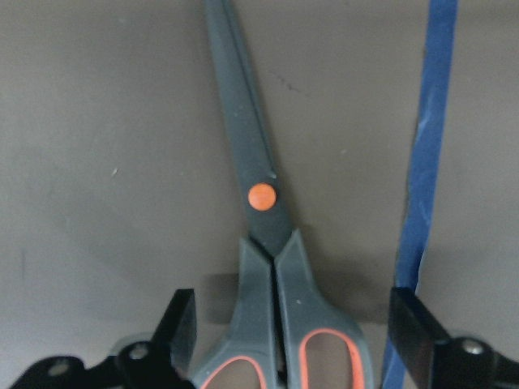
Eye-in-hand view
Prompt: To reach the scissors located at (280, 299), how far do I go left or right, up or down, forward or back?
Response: 0.5 cm left, 2.0 cm up, 1.6 cm back.

